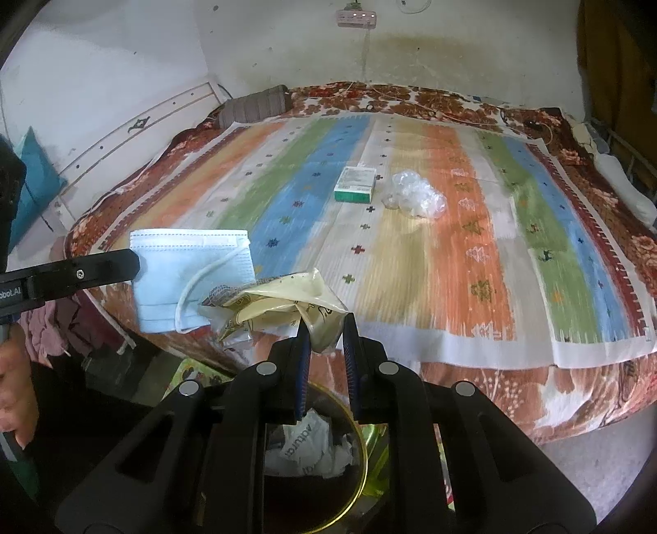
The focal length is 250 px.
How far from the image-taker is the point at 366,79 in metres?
1.000

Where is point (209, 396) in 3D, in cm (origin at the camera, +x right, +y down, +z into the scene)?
(-3.8, 4.4, 6.7)

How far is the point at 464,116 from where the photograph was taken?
781 millimetres

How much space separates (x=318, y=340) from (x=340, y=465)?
389mm

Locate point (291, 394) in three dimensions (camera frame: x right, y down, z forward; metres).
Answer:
(-0.011, 0.041, 0.069)

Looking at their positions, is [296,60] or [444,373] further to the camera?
[296,60]

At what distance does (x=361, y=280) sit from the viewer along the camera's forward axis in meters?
0.334

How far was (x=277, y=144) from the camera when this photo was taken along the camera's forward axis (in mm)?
742

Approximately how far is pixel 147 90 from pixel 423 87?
140.1 centimetres

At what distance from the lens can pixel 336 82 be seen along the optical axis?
1060 millimetres

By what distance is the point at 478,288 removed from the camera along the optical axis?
1.002ft

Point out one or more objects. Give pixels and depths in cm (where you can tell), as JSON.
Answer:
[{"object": "green-and-white box", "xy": [355, 185], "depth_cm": 46.3}, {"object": "clear crumpled plastic bag", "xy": [415, 199]}, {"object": "grey pillow", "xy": [255, 107], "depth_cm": 103.9}, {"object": "crumpled yellow wrapper", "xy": [283, 306], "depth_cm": 11.4}, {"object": "striped bedspread", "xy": [472, 247], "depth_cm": 35.7}]

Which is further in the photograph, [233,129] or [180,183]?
[233,129]

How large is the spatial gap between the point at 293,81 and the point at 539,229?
52.24 inches

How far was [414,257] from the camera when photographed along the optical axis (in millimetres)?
355

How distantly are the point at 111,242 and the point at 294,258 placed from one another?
55.0cm

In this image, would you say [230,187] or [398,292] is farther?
[230,187]

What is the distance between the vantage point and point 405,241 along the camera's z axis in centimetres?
38.2
